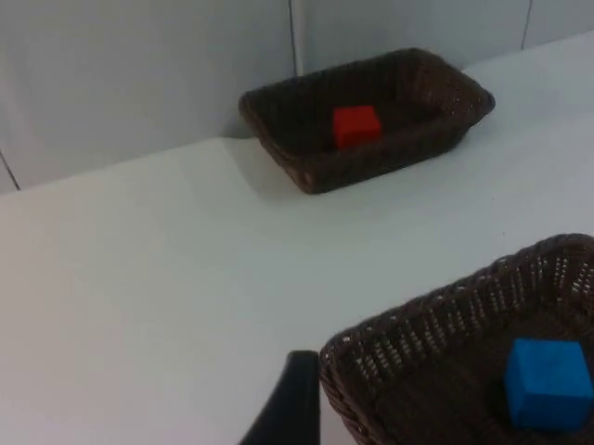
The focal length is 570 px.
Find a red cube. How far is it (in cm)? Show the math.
Pixel: (357, 125)
Edge pixels: (333, 130), (378, 119)
Apparent size = √((378 - 333)² + (130 - 119)²) = 46 px
Physical size ≈ 5.6 cm
Depth = focal length · physical size / apparent size = 570 · 5.6 / 46 = 69.4 cm
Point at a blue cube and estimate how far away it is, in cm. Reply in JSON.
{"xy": [549, 391], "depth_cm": 41.8}
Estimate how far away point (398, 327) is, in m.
0.480
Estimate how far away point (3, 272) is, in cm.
63.6
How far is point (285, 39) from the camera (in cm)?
75.9
